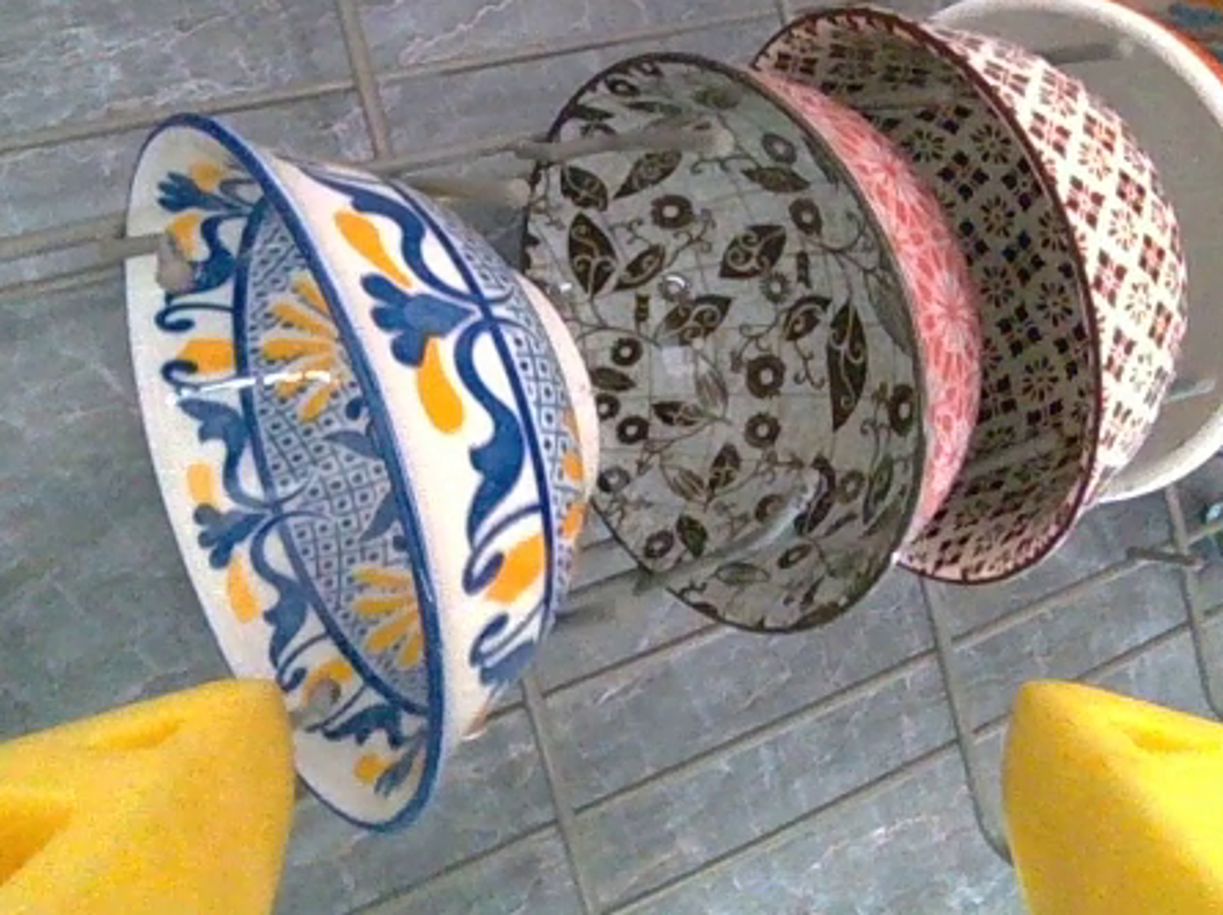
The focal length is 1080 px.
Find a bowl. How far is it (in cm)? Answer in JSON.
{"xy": [421, 495], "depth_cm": 13.8}
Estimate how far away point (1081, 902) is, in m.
0.079
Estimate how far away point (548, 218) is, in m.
0.249
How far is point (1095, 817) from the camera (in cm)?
7.7
